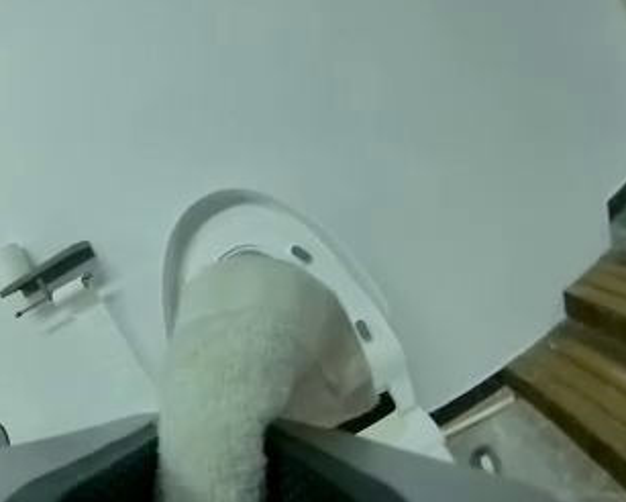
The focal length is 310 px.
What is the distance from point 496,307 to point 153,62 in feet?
4.003

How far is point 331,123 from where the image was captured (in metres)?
0.776

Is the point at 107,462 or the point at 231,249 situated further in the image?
the point at 231,249

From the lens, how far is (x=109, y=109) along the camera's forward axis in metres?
0.627

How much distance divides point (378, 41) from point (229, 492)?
969 mm

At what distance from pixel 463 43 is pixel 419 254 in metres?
0.636

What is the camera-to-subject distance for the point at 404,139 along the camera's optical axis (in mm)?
831

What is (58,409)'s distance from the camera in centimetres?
66.7

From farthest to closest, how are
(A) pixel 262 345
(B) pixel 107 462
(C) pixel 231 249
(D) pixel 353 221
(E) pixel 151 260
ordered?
(D) pixel 353 221 > (E) pixel 151 260 > (C) pixel 231 249 > (A) pixel 262 345 > (B) pixel 107 462

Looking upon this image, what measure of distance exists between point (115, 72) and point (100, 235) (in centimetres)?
43.5

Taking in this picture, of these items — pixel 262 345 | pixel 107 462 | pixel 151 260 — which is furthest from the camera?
pixel 151 260

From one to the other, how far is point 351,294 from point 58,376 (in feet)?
2.834

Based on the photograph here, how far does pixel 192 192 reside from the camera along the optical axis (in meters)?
0.710

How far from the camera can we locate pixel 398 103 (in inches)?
32.09

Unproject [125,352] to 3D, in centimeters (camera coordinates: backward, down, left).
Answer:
(-67.2, 26.8, 47.5)

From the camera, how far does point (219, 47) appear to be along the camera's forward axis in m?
0.679

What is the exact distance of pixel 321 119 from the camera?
768 mm

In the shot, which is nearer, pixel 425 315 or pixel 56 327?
pixel 56 327

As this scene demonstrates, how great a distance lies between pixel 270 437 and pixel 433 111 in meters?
0.943

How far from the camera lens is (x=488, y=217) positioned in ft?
3.057

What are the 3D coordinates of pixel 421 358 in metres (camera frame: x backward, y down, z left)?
(-0.944, 0.318, -0.341)

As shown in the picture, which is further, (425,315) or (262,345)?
(425,315)

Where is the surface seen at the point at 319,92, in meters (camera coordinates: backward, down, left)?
(-0.758, -0.397, -0.031)
